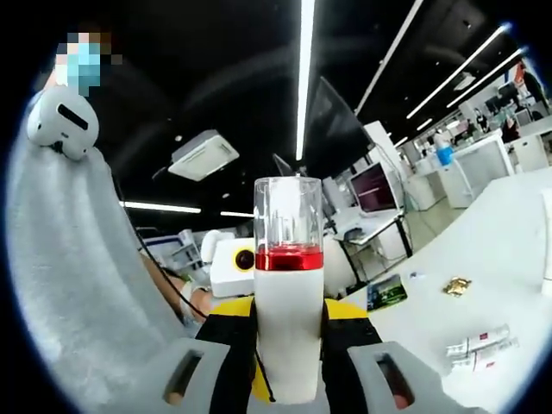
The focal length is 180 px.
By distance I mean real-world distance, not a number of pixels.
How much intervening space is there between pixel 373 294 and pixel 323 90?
77.1 centimetres

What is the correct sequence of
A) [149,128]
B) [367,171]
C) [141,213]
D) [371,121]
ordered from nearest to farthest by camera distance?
[367,171] → [149,128] → [141,213] → [371,121]

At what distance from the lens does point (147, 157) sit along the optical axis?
2.025 metres

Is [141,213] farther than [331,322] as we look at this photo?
Yes

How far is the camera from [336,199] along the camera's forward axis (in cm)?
491.9

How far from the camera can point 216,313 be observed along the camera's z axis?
79 mm

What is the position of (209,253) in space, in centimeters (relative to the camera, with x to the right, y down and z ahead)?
(-9.0, 4.3, 19.3)

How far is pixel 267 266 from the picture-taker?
88 millimetres

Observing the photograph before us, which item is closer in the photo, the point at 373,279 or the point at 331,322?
the point at 331,322

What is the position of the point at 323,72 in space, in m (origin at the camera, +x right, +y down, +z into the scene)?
(0.539, -2.190, 2.118)

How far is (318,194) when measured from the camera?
9.2cm

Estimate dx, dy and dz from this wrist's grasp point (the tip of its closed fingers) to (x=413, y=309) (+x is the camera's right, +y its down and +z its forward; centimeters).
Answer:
(27.8, 15.9, 17.7)

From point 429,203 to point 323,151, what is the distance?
10.459 feet

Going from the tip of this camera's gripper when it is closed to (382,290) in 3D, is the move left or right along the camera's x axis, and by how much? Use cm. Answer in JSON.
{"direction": "right", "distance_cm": 27.1}

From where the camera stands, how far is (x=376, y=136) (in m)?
4.079

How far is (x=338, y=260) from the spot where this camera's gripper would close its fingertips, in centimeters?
185.0

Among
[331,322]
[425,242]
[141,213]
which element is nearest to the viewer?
[331,322]

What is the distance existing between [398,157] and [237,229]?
5.138 m

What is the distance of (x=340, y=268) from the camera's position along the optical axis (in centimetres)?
185.0

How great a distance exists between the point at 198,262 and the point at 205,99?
164.03 inches

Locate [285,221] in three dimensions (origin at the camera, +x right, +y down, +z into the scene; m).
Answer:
(-0.001, 0.003, 0.087)

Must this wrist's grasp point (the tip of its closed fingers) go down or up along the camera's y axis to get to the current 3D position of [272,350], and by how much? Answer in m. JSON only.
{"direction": "down", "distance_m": 0.026}

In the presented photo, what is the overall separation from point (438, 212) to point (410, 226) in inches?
24.18

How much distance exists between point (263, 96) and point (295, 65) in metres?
0.643

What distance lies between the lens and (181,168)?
92.63 inches

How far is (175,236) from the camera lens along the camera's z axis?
466.2 centimetres

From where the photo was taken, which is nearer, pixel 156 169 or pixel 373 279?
pixel 373 279
